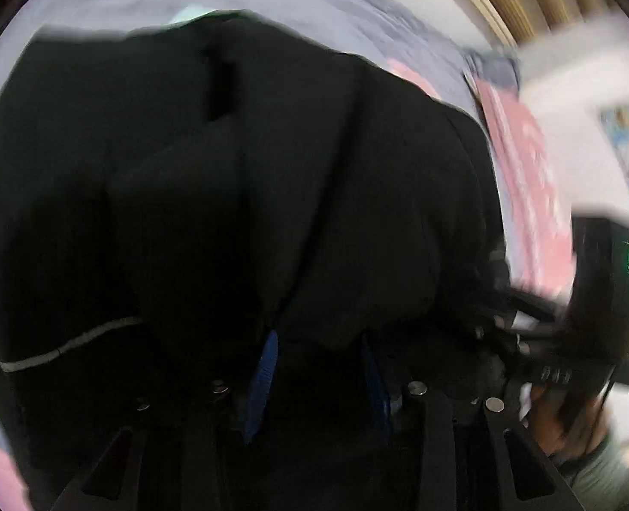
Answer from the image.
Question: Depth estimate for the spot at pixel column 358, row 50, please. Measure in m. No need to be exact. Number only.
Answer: 0.29

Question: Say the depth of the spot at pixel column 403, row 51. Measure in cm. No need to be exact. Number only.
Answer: 40

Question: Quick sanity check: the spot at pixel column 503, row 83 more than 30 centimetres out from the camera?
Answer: Yes.

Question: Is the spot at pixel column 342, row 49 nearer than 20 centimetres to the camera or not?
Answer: No.

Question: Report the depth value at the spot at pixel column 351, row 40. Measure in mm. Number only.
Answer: 291

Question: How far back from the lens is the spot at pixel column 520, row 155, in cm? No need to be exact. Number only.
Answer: 51

